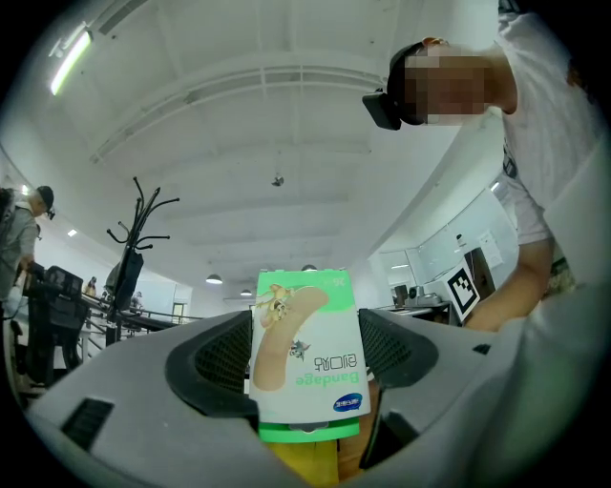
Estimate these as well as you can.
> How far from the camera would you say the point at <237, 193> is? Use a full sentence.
From the viewpoint of this photo, the point at <237, 193> is 3.52 m away.
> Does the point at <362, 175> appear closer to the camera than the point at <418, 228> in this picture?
Yes.
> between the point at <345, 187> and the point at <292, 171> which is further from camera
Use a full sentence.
As for the point at <345, 187> and the point at <292, 171>, the farther away is the point at <345, 187>.
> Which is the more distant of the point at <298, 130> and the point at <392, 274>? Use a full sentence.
Comparing the point at <298, 130> with the point at <392, 274>, the object at greater depth is the point at <392, 274>.
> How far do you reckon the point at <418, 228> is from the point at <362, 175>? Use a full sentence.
The point at <418, 228> and the point at <362, 175> sit about 2.75 m from each other.
